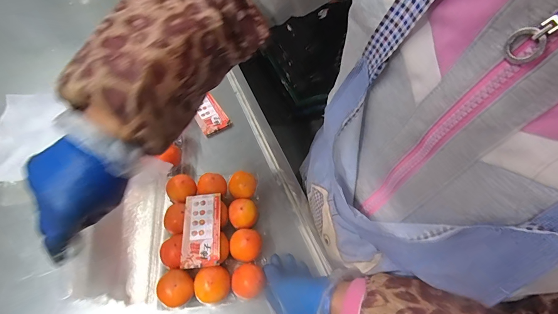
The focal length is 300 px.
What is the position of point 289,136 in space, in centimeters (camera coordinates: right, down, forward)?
(5.4, -10.8, 160.2)

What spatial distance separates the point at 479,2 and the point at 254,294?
1.208 ft

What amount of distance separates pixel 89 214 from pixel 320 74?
1.251 metres

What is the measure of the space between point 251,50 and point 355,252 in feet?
0.866

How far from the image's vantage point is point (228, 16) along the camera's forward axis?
1.006 feet

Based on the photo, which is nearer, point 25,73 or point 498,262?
point 498,262

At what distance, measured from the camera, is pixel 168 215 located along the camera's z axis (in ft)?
1.419

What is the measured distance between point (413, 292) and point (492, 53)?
9.26 inches

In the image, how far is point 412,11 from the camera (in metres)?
0.187

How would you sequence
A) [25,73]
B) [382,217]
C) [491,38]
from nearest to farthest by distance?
[491,38] → [382,217] → [25,73]

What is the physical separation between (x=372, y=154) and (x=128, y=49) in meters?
0.220

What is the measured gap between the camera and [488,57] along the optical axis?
0.156 meters

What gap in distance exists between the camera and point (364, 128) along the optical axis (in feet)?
0.810

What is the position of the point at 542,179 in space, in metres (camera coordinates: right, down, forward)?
(0.135, 0.012, 0.155)

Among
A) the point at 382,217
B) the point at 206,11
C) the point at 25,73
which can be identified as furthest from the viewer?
the point at 25,73

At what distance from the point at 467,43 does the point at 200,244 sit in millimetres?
359

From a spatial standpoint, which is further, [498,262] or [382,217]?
[382,217]

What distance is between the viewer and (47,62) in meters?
1.185

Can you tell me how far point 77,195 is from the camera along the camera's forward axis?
0.819ft

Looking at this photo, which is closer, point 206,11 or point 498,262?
point 498,262

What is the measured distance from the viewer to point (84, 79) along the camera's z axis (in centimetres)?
23.1

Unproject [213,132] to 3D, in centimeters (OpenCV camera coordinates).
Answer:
(-12.2, -4.6, 56.1)

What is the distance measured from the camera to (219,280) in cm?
38.0
